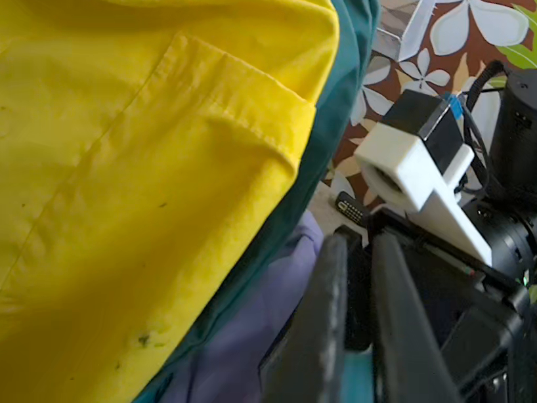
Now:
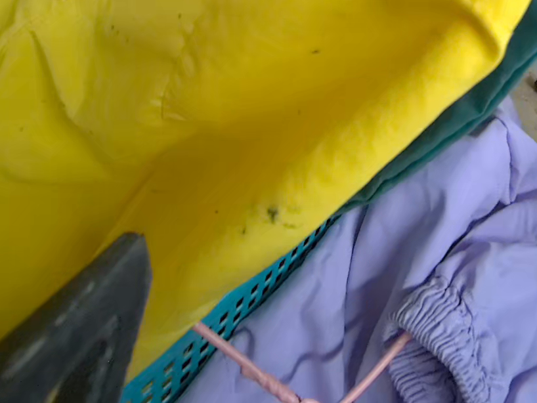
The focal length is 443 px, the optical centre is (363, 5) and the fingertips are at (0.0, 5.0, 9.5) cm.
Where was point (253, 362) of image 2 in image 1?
out of view
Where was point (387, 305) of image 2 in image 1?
out of view
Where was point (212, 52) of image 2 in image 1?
[67, 227]
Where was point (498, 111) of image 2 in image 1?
[304, 228]
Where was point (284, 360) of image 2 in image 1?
out of view
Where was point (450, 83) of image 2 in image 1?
[268, 197]
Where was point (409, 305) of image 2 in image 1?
out of view
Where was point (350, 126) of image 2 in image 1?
[202, 249]
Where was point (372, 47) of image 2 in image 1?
[209, 190]
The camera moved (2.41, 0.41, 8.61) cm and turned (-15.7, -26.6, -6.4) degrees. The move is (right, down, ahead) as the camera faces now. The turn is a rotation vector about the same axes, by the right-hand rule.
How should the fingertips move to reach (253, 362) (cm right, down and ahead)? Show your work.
Match in image 1: out of view, so can't triangulate
Depth by eye ≈ 24.2 cm
Right of the camera ≈ -6.0 cm
Down from the camera ≈ 18.3 cm
From the fingertips = (right, down, depth) - fingertips = (-6.0, 18.3, 24.2) - (0.0, 5.0, 9.5) = (-6.0, 13.3, 14.7) cm
If I closed now, would that point be between the fingertips? no
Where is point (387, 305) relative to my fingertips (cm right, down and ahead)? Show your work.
Match in image 1: out of view, so can't triangulate
Depth by eye ≈ 26.9 cm
Right of the camera ≈ 1.5 cm
Down from the camera ≈ 17.1 cm
From the fingertips = (right, down, depth) - fingertips = (1.5, 17.1, 26.9) - (0.0, 5.0, 9.5) = (1.5, 12.1, 17.4) cm
If I closed now, would that point be between the fingertips? no
